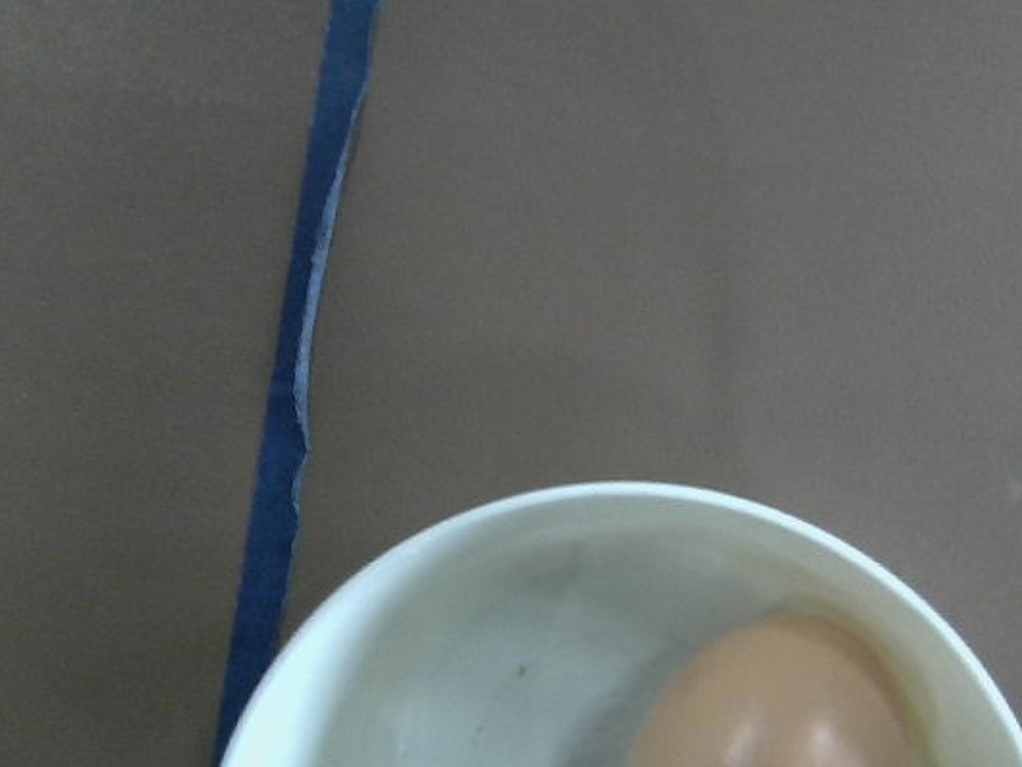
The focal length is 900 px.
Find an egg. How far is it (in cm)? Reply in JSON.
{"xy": [760, 739], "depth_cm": 14.2}
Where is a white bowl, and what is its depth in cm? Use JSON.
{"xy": [361, 634], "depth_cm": 15.3}
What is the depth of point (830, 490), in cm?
17.5
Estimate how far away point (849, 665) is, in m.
0.150
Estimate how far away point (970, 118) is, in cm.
17.7
